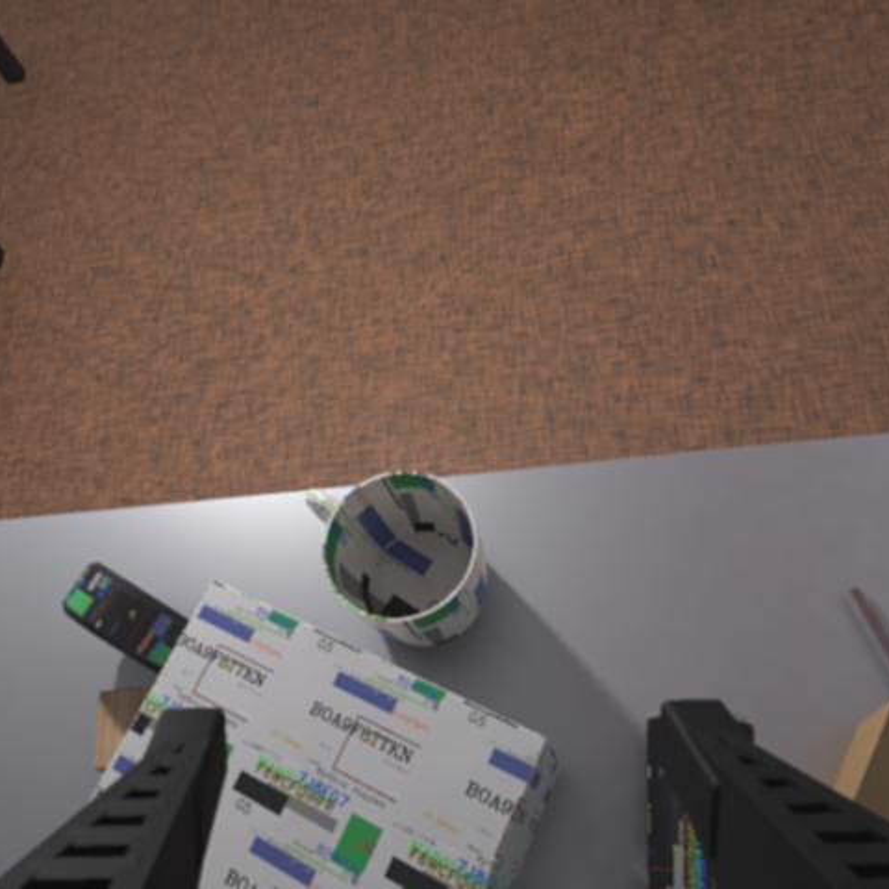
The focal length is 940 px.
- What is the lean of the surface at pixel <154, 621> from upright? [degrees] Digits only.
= 46
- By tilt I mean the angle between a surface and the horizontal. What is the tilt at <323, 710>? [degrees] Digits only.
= 0
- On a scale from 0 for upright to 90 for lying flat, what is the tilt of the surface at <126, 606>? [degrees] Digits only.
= 71
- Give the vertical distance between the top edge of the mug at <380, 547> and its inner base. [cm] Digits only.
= 8.0
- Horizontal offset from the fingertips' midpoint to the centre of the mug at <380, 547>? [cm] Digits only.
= 16.9
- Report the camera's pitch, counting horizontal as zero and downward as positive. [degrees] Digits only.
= 63
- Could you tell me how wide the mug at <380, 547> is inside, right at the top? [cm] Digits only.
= 8.3
